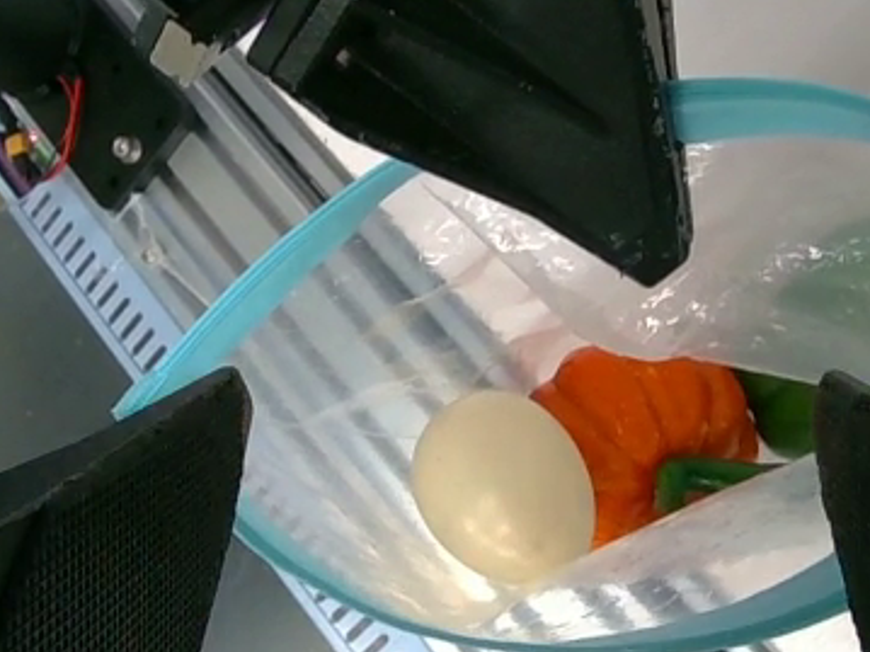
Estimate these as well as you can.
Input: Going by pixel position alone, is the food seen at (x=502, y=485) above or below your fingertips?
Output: below
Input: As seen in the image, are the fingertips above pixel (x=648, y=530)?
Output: yes
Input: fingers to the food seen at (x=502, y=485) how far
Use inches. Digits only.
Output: 5.2
